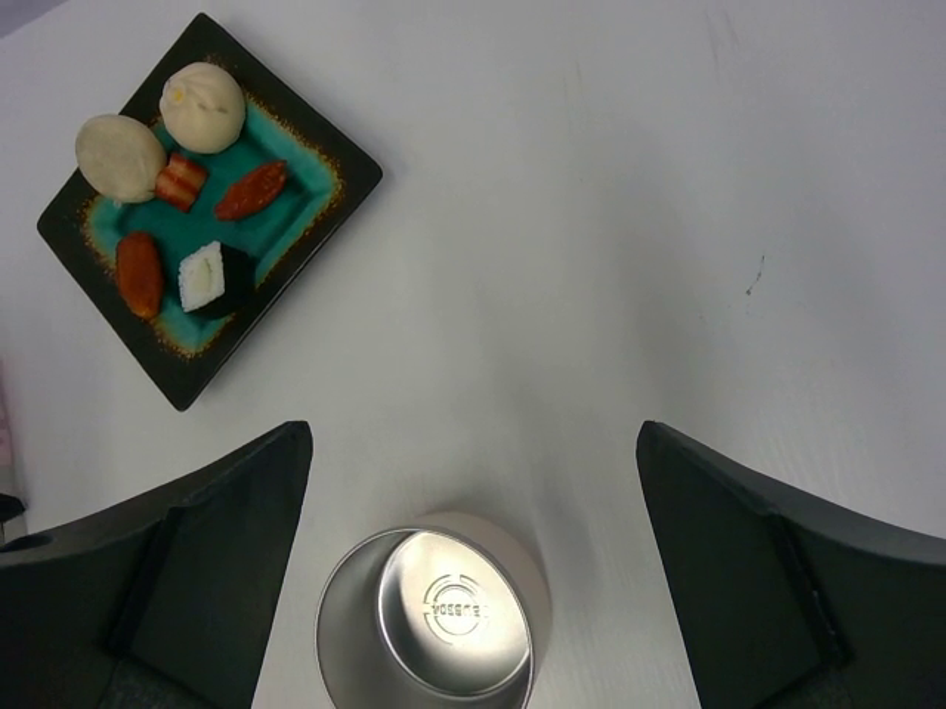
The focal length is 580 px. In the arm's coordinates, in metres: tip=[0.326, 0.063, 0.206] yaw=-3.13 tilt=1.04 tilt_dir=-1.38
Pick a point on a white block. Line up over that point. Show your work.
White block: pixel (201, 273)
Going straight down, the gripper lands at: (575, 439)
Error right in the image ≈ -0.230 m
Error up in the image ≈ 0.107 m
Image right, in the arm's axes = (cos(yaw), sin(yaw)) = (cos(-3.13), sin(-3.13)) = (-1.000, -0.012)
Image up, in the arm's axes = (-sin(yaw), cos(yaw)) = (0.012, -1.000)
Move = error right × image right + error up × image up = -0.230 × (-1.000, -0.012) + 0.107 × (0.012, -1.000) = (0.231, -0.104) m
New position = tip + move = (0.326, 0.063) + (0.231, -0.104) = (0.557, -0.041) m
Length of the move = √(0.231² + (-0.104)²) = 0.253 m
Already lined up (within 0.02 m)? 0.253 ≥ 0.02, so no
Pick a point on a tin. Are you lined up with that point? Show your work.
Tin: pixel (429, 621)
Going straight down, the gripper lands at: (575, 439)
Error right in the image ≈ -0.088 m
Error up in the image ≈ -0.106 m
Image right, in the arm's axes = (cos(yaw), sin(yaw)) = (cos(-3.13), sin(-3.13)) = (-1.000, -0.012)
Image up, in the arm's axes = (-sin(yaw), cos(yaw)) = (0.012, -1.000)
Move = error right × image right + error up × image up = -0.088 × (-1.000, -0.012) + (-0.106) × (0.012, -1.000) = (0.087, 0.107) m
New position = tip + move = (0.326, 0.063) + (0.087, 0.107) = (0.413, 0.170) m
Length of the move = √(0.087² + 0.107²) = 0.138 m
Lined up (within 0.02 m)? 0.138 ≥ 0.02, so no
